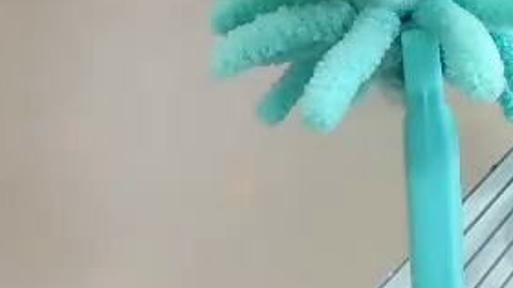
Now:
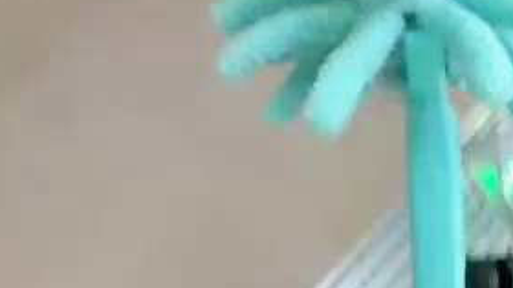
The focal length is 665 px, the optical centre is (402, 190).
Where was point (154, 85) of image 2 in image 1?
out of view
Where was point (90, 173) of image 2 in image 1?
out of view
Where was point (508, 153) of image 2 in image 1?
out of view
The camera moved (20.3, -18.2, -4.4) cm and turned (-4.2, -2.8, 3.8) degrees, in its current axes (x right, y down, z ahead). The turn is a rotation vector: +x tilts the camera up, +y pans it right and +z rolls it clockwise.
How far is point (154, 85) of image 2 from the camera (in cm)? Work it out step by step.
Match in image 1: out of view, so can't triangulate
Estimated depth ≈ 54.0 cm
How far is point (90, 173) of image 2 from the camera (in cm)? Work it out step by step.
Match in image 1: out of view, so can't triangulate
Estimated depth ≈ 49.6 cm
